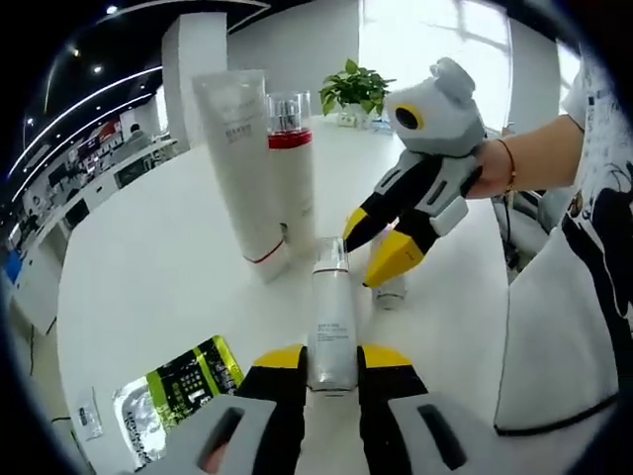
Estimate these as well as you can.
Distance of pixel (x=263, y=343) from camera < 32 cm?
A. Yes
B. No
A. Yes
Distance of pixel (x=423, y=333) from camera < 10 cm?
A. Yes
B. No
B. No
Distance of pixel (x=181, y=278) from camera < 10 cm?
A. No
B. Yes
A. No
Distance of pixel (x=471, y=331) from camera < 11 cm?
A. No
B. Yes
A. No
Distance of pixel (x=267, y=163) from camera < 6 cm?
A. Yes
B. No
B. No
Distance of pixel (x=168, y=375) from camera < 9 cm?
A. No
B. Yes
A. No
